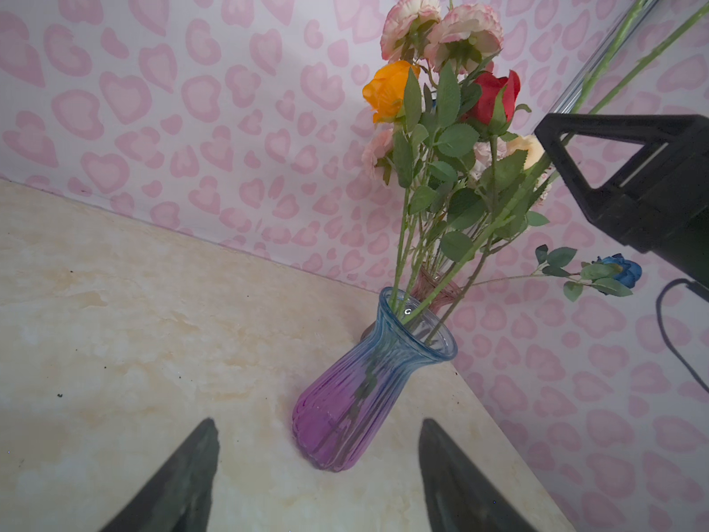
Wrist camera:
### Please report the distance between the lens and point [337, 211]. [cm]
76

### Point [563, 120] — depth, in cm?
23

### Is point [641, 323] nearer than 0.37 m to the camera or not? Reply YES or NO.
NO

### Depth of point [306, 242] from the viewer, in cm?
77

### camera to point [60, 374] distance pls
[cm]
27

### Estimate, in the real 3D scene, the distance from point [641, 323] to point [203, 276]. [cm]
88

